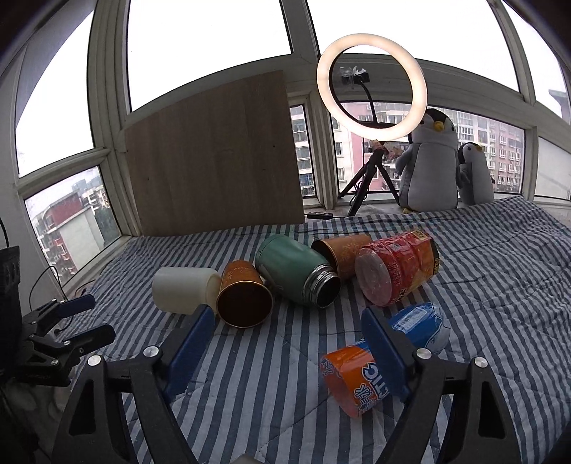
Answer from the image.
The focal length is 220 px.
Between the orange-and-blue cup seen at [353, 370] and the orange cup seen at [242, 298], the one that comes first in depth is the orange-and-blue cup.
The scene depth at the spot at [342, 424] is 14.8 cm.
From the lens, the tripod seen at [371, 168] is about 48.1 cm away.
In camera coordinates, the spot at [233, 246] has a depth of 48.6 cm.
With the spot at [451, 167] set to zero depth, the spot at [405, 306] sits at -17.0 cm.
